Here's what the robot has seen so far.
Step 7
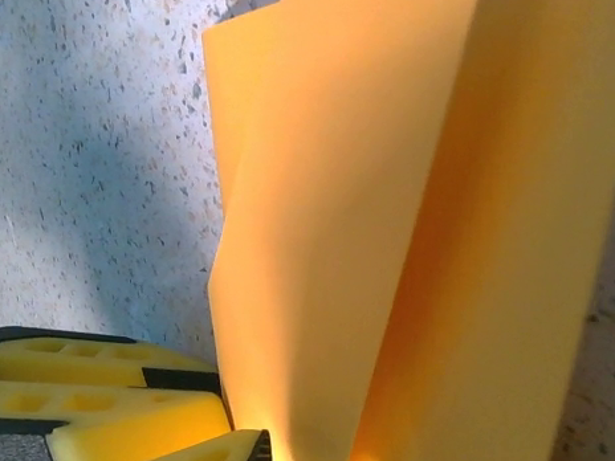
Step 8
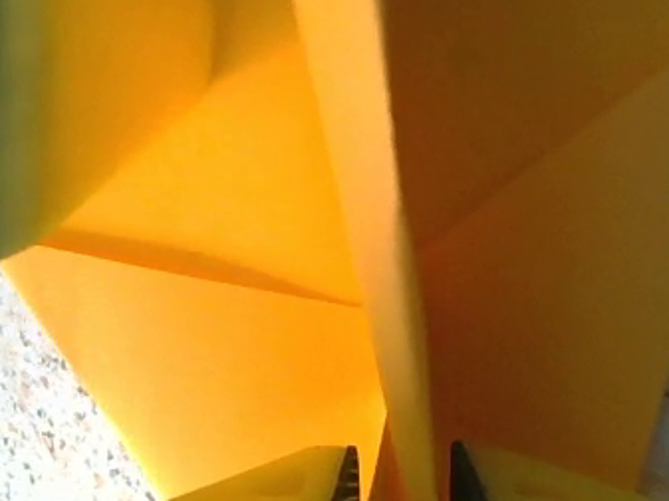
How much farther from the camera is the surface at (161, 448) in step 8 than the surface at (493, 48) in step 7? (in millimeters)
95 mm.

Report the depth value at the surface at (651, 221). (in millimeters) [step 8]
79 mm.

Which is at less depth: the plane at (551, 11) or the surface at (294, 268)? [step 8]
The plane at (551, 11).

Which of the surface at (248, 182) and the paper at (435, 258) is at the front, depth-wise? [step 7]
The paper at (435, 258).

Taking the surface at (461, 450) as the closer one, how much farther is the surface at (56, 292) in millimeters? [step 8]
76 mm.

